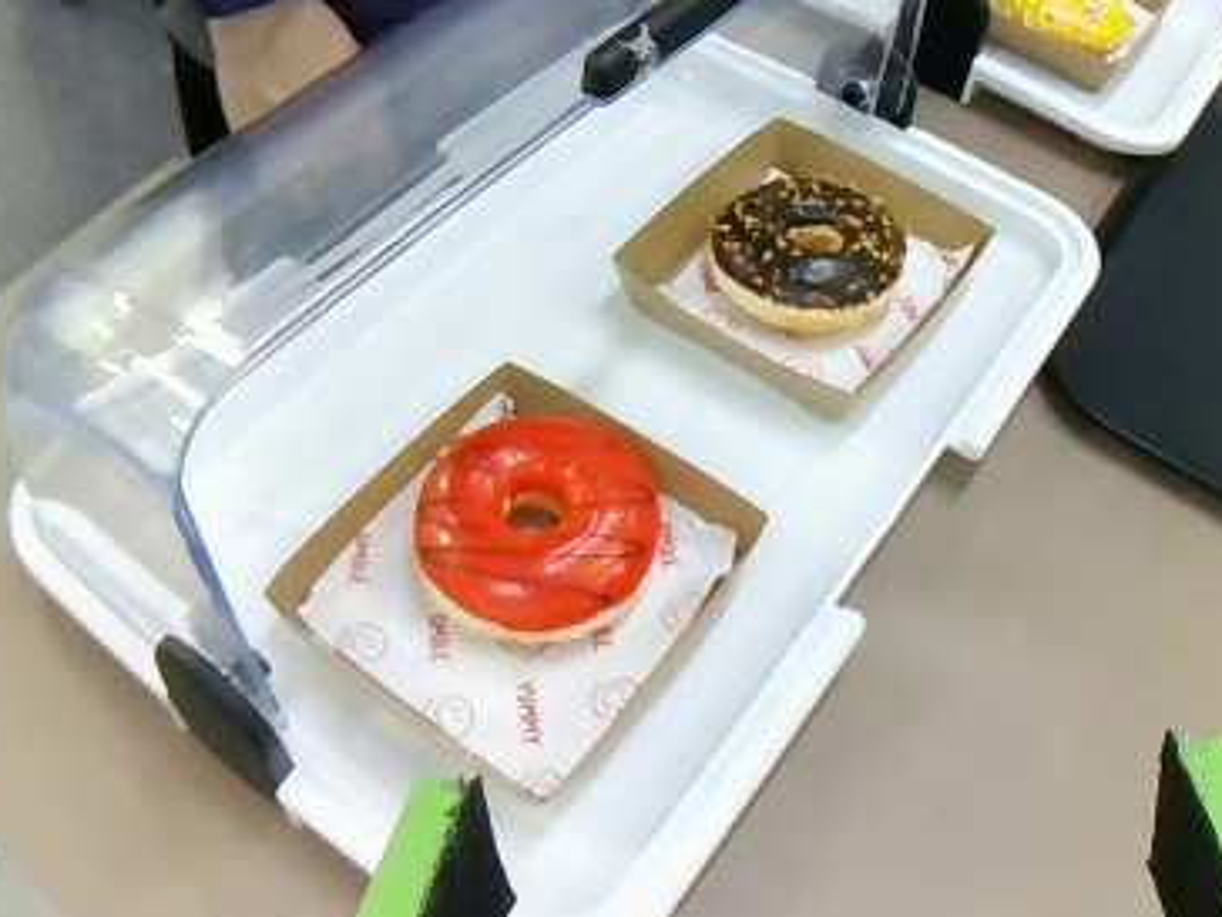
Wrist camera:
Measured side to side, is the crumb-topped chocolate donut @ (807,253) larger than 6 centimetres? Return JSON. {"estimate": true}
